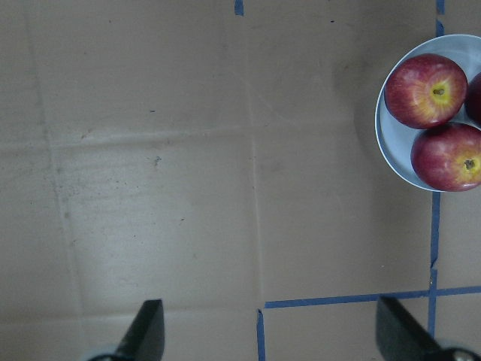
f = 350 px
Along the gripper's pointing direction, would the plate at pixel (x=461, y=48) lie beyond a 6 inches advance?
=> Yes.
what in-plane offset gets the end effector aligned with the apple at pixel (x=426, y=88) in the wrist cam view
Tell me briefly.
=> Move 6.8 inches to the right and 5.2 inches up.
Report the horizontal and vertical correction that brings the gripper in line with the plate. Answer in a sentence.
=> Move the gripper 9.5 inches to the right and 7.3 inches up.
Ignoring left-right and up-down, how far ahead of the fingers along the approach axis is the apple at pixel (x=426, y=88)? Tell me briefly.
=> I'd say 8.2 inches.
